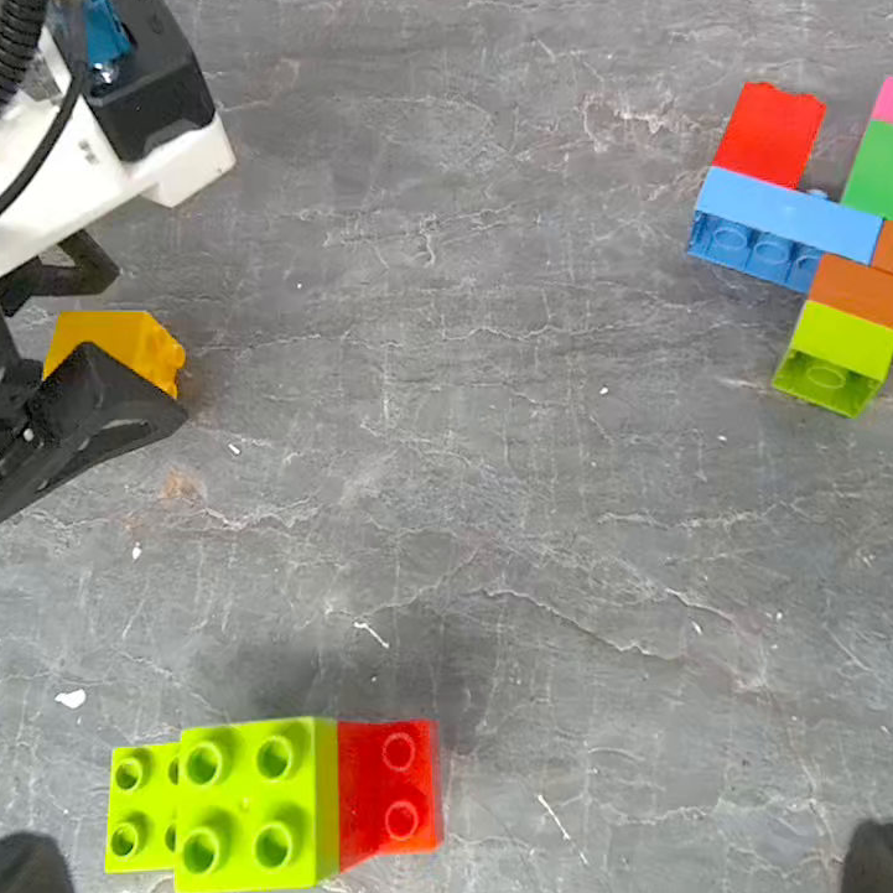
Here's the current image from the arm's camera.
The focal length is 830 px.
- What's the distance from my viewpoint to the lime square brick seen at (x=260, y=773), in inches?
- 8.6 inches, roughly.
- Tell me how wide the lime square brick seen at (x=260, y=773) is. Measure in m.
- 0.043 meters or so.
